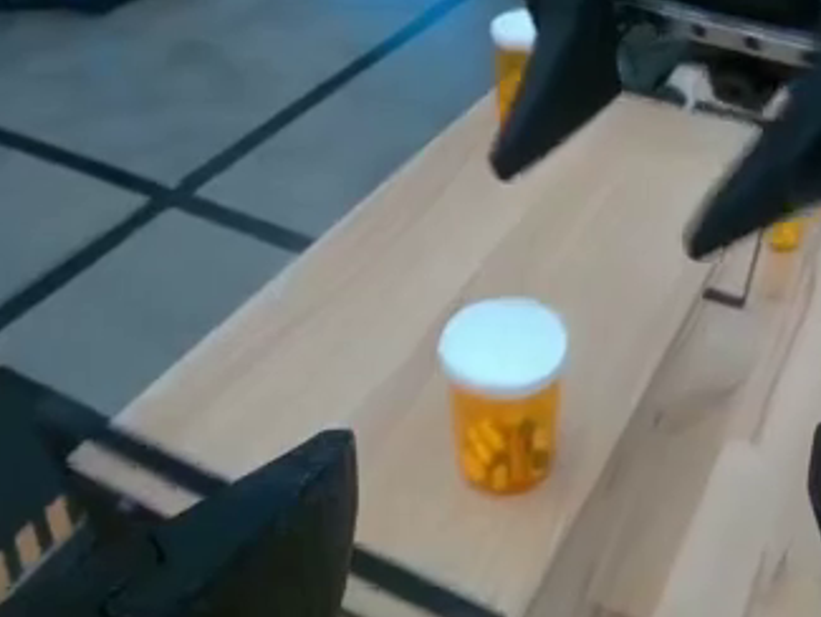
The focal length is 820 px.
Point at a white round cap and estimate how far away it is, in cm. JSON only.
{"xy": [503, 342], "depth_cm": 29.1}
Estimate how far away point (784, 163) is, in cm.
22.7
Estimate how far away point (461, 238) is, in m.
0.446
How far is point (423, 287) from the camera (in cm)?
41.4
